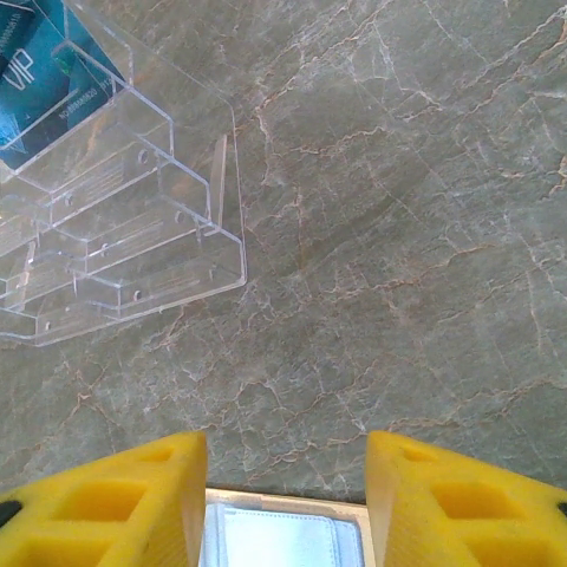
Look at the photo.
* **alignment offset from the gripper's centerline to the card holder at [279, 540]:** left by 0.3 cm, down by 11.0 cm
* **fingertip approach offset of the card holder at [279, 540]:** 5.7 cm
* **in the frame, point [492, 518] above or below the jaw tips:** below
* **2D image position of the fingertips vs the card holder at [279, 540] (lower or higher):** higher
